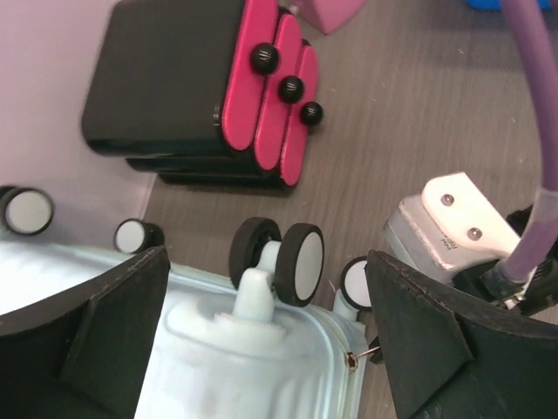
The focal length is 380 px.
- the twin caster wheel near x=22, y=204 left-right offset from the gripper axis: 26.8 cm left
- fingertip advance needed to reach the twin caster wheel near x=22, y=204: 18.4 cm
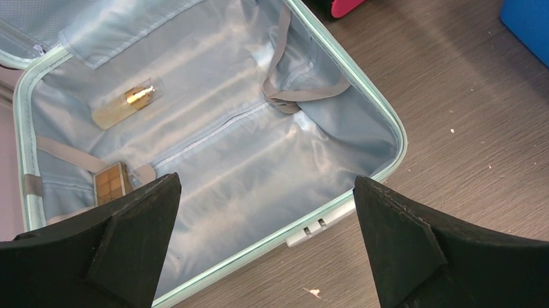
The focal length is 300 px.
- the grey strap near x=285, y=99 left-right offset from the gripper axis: 2.3 cm right
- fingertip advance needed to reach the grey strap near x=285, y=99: 24.7 cm
